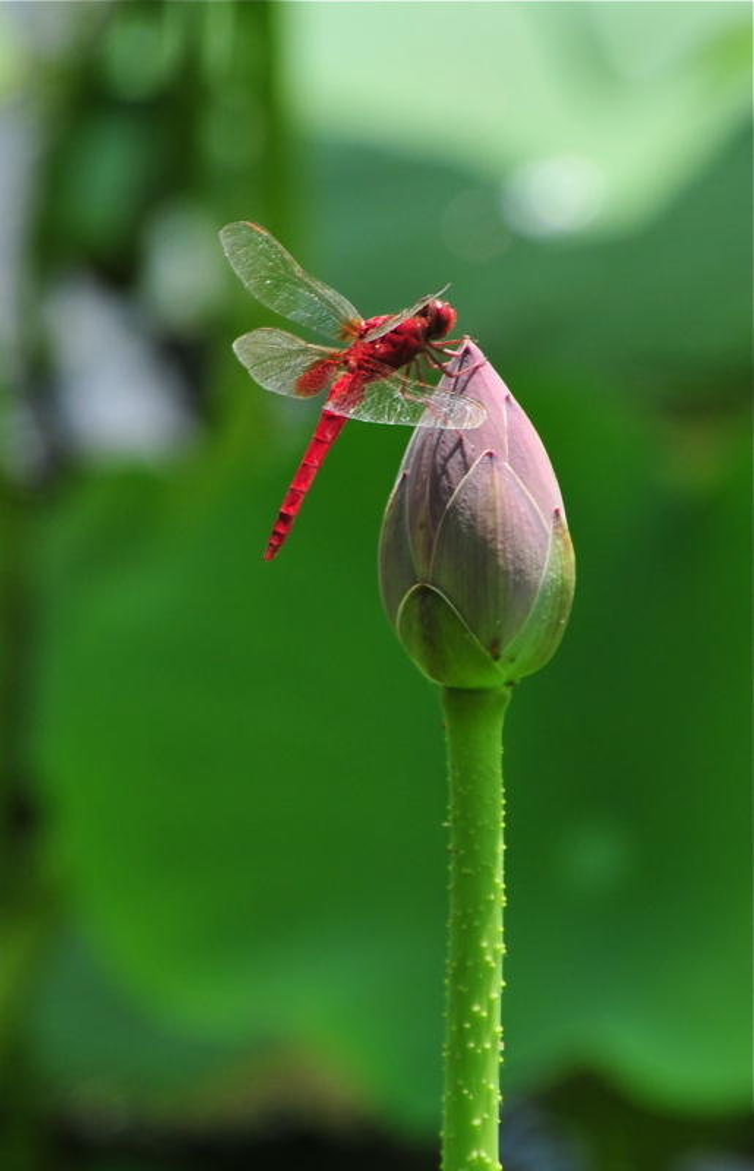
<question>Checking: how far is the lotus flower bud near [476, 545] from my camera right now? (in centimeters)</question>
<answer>It's about 26.0 centimetres away.</answer>
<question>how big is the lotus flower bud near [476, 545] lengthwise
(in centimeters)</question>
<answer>It measures roughly 4.1 centimetres.</answer>
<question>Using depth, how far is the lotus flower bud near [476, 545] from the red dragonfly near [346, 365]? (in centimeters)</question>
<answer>My estimate is 8.8 centimetres.</answer>
